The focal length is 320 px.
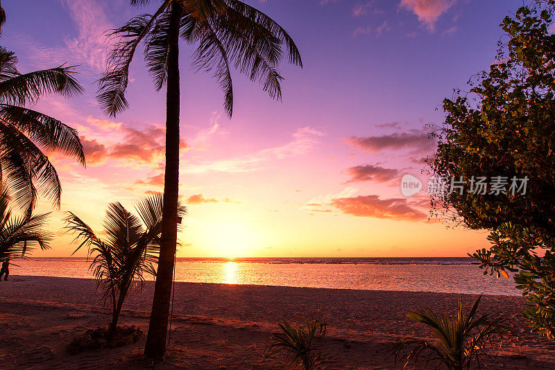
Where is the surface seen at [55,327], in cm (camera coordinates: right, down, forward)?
(-576, 370, 830)

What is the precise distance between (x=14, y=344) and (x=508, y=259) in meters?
9.18

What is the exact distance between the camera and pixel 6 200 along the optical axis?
9680 mm

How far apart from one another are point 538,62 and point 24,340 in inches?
425

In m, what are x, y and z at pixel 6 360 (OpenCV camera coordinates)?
(-4.99, 3.24, 5.89)

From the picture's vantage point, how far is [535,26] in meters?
4.39

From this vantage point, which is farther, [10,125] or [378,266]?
[378,266]

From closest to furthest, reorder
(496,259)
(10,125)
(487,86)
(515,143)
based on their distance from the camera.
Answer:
(496,259), (515,143), (487,86), (10,125)

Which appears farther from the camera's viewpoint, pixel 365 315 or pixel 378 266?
pixel 378 266

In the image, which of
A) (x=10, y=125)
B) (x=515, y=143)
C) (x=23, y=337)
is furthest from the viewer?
(x=10, y=125)

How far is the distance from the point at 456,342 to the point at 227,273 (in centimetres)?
3942

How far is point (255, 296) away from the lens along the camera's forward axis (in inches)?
670

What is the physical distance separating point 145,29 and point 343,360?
8.06m

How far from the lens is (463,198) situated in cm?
553

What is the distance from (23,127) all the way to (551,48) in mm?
13932

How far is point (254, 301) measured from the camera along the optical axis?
1533 cm

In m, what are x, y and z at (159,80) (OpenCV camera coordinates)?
(-3.29, -2.92, 8.95)

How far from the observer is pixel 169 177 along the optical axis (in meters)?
6.25

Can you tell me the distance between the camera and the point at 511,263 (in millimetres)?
3303

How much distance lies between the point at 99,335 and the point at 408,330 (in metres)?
8.06

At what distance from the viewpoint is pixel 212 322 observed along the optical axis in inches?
353

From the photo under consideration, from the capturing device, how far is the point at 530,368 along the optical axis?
5.53 m

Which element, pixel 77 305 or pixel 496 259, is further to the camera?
pixel 77 305
